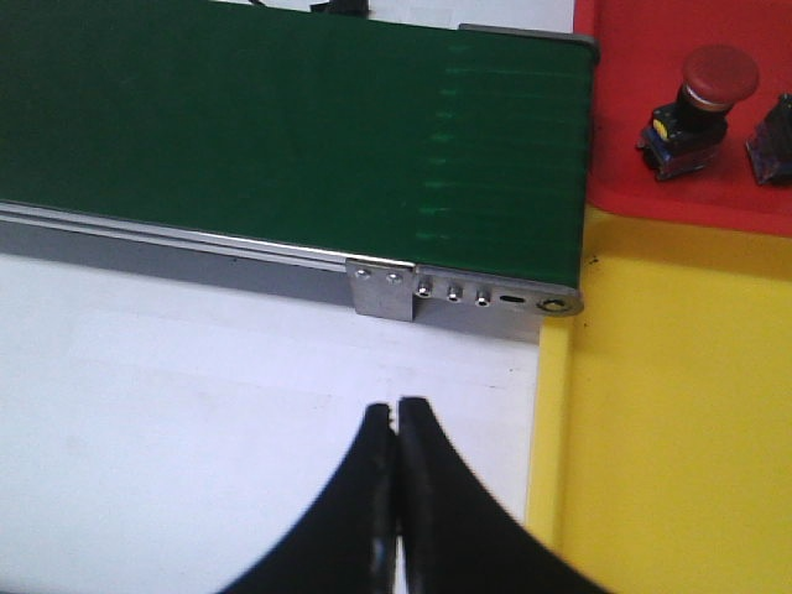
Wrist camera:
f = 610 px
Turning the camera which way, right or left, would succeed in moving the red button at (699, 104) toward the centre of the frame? right
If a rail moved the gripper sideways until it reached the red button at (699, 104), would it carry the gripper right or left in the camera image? right
